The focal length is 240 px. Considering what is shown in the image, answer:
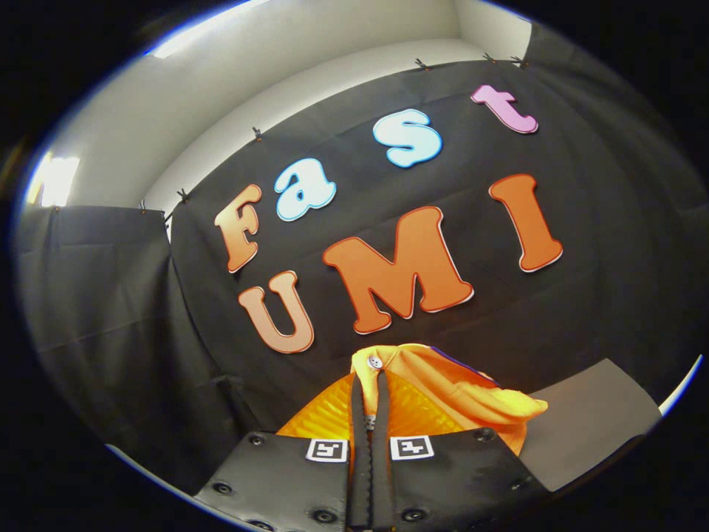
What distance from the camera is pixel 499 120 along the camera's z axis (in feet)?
1.879

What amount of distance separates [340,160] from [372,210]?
25.5cm

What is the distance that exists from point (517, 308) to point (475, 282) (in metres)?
0.158

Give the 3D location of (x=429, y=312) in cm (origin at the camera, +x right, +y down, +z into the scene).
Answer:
(20.8, 14.9, 64.0)

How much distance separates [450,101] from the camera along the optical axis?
0.630 m

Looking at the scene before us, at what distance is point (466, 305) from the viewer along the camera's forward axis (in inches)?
23.99

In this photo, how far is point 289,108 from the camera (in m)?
0.959

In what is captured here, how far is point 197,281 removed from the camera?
94.9 centimetres

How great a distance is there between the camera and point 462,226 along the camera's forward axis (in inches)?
24.38

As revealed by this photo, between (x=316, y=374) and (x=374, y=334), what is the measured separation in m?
0.287

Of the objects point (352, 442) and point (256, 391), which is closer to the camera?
point (352, 442)

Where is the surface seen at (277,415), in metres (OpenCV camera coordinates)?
(-0.352, 0.740, 0.826)

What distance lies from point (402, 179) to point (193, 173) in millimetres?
1372

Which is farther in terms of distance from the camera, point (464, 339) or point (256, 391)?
point (256, 391)

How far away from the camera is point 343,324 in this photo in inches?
28.36

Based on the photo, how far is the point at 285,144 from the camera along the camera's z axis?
856 millimetres

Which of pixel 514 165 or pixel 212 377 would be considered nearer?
pixel 514 165

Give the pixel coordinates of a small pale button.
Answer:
(375, 360)
